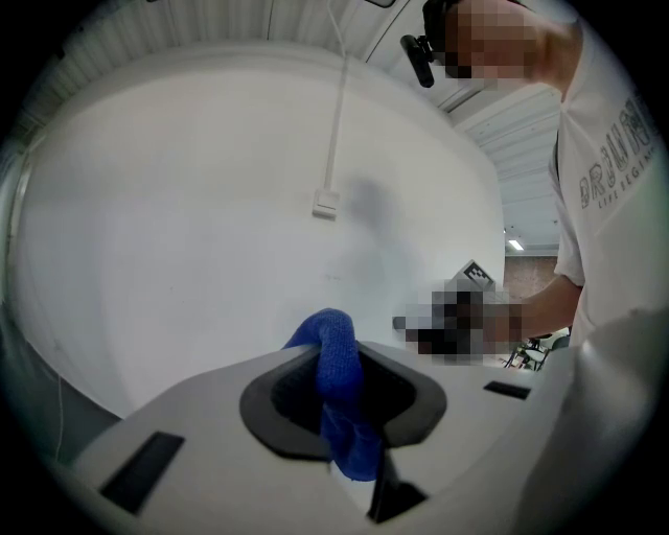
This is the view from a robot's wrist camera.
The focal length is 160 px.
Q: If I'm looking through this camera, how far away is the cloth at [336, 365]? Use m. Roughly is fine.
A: 0.08 m
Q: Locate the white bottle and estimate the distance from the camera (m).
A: No white bottle in this image
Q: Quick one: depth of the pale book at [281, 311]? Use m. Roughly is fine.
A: Pale book not visible
